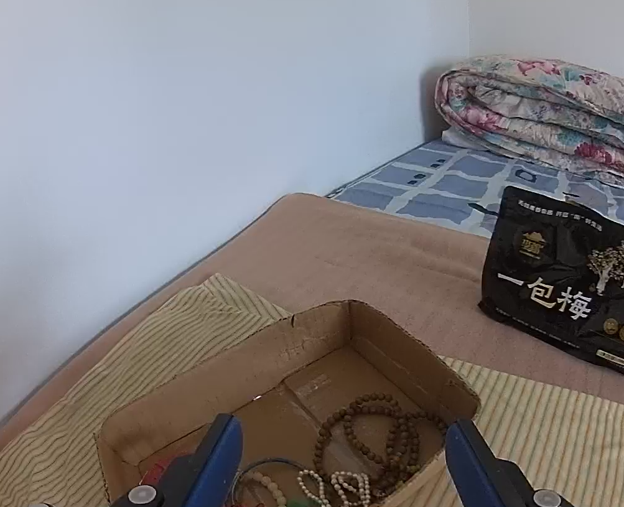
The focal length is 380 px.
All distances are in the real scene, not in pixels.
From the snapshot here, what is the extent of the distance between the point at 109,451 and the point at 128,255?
294mm

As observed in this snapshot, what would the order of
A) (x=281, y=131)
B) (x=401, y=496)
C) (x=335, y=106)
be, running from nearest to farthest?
(x=401, y=496) → (x=281, y=131) → (x=335, y=106)

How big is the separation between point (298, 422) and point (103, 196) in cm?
35.4

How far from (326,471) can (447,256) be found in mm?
358

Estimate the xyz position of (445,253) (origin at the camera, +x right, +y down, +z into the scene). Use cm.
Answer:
(18.9, -0.4, 52.7)

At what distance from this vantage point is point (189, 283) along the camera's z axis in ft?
1.695

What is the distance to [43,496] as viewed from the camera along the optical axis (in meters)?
0.242

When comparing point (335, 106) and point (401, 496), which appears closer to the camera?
point (401, 496)

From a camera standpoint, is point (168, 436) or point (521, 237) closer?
point (168, 436)

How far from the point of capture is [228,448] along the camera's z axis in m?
0.097

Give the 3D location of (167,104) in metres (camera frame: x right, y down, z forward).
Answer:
(-0.194, -0.207, 0.465)

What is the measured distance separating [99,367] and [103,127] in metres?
0.285

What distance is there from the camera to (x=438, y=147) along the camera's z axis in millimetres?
1092

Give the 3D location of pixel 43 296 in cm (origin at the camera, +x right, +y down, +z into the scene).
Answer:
(-32.6, 3.6, 38.2)

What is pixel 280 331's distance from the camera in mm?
331

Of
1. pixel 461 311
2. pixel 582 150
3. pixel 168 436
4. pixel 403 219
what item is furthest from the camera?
pixel 582 150

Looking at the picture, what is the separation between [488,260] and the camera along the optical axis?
390 mm

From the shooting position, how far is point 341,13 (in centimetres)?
68.3

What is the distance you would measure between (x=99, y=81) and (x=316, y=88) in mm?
426

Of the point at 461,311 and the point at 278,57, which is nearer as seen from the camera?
the point at 461,311

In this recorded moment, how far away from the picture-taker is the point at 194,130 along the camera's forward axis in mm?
515

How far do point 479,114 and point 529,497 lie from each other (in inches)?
44.47

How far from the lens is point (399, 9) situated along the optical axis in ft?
2.763
